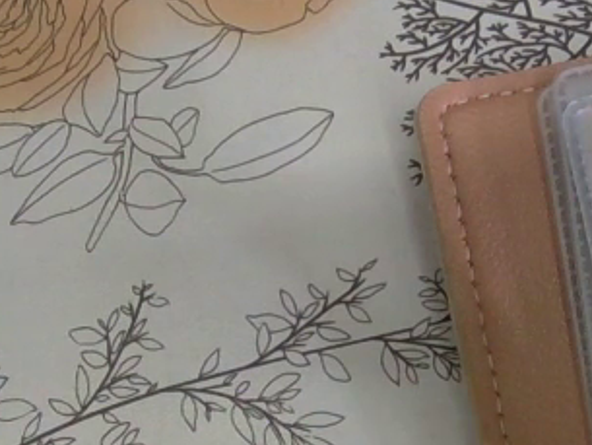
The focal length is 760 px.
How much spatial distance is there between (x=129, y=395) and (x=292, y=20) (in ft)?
0.200

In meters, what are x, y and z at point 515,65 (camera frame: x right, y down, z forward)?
(0.032, -0.023, 0.113)

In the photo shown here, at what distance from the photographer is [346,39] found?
0.379 feet

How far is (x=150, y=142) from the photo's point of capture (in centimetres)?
11.5

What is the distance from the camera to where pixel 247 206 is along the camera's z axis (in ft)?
0.368

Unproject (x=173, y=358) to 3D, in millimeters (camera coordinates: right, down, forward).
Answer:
(-18, 20, 109)

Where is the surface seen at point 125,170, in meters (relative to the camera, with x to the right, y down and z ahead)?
(-0.026, -0.008, 0.115)

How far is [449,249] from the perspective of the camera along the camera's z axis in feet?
0.352

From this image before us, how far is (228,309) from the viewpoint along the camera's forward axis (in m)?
0.110

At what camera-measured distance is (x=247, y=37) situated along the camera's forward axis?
11.7cm

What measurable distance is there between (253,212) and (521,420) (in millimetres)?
48

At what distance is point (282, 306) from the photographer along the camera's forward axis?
0.358 feet

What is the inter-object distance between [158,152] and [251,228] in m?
0.018

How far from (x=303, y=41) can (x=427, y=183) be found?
29 mm

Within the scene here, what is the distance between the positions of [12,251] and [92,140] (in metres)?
0.021

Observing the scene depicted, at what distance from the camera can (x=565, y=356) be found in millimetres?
97

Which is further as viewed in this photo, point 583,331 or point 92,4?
point 92,4

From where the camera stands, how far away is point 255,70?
0.380ft

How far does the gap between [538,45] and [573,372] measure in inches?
1.89
